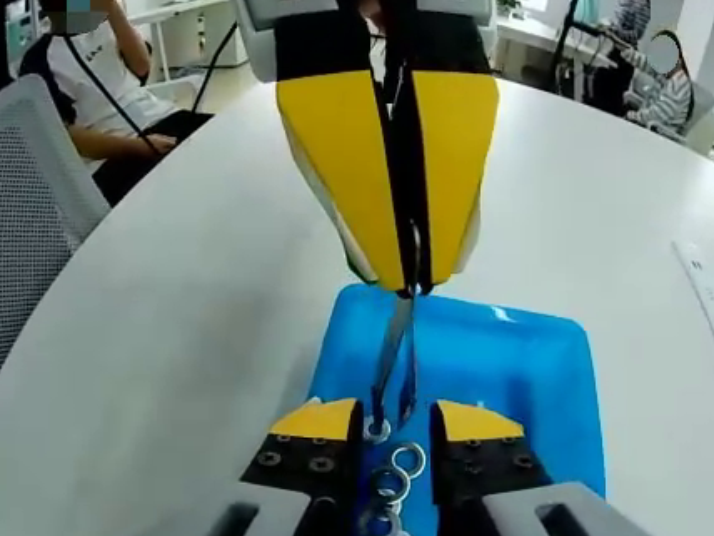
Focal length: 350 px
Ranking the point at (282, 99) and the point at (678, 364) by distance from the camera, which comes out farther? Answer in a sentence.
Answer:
Out of the point at (282, 99) and the point at (678, 364), the one further from the camera is the point at (678, 364).
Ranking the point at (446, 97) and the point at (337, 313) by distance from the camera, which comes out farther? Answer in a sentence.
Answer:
Out of the point at (446, 97) and the point at (337, 313), the one further from the camera is the point at (337, 313).
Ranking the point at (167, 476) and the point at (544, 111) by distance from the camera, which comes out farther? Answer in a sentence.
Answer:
Out of the point at (167, 476) and the point at (544, 111), the one further from the camera is the point at (544, 111).
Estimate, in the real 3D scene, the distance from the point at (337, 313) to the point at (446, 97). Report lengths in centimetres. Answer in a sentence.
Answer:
Taking depth into account, the point at (337, 313) and the point at (446, 97) are 10.7 centimeters apart.
